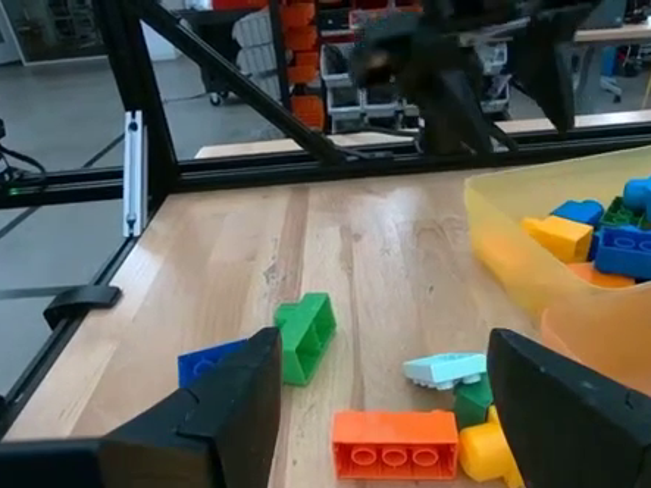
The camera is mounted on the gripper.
**Question:** Give the along-axis distance from the fingertip plane to the orange brick at column 396, row 443. In cm, please. Answer in JSON.
**Answer:** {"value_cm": 9.5}

**Question:** Looking at the image, how far left or right of the fingertips is the orange brick at column 396, row 443? In cm, please. Answer in JSON. Count right as positive.
**Answer:** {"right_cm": 1.5}

**Question:** Give the up/down error between the gripper's forward axis and the orange brick at column 396, row 443, measured in the wrist camera view. In cm, please. Answer in JSON. Use signs: + is up.
**Answer:** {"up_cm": -11.0}

